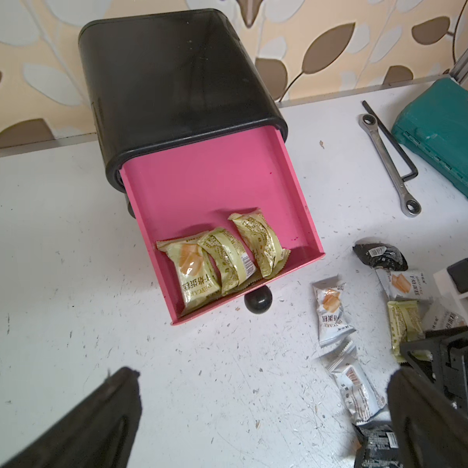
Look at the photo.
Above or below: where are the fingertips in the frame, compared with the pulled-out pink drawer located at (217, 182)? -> below
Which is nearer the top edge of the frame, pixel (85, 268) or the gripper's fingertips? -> pixel (85, 268)
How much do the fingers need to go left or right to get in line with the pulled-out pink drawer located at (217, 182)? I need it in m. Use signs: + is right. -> -0.058
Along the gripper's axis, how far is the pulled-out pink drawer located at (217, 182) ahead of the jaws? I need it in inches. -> 9.3
